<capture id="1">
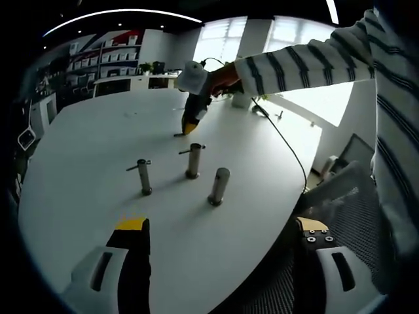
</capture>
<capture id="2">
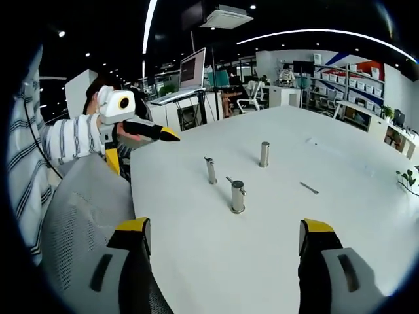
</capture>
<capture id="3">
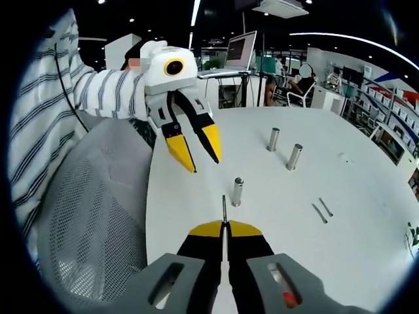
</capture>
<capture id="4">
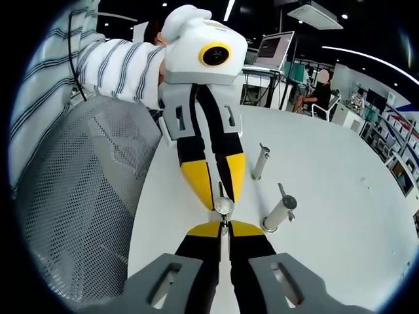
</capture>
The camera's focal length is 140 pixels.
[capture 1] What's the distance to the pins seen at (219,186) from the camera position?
~7.7 inches

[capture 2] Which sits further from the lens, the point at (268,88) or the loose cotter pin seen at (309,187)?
the point at (268,88)

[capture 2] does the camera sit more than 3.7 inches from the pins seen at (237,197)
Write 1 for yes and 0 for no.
1

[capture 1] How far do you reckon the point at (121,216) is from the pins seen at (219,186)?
~6.2 inches

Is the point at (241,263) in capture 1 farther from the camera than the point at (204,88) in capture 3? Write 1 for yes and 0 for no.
0

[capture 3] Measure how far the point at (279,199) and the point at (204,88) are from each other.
~75.8 inches

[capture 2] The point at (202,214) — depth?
~9.5 inches

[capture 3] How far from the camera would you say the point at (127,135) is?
~11.7 inches

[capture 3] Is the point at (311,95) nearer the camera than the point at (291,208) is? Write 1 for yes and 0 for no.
0

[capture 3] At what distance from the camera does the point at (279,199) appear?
~9.5 inches

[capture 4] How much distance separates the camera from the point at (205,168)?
~4.6 inches

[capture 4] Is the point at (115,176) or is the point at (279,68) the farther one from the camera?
the point at (279,68)

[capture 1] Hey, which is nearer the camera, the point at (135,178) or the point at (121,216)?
the point at (121,216)

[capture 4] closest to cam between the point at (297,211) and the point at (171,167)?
the point at (297,211)

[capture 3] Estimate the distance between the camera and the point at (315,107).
~103.0 inches

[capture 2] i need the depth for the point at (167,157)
~17.2 inches

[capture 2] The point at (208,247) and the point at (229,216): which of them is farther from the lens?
the point at (229,216)

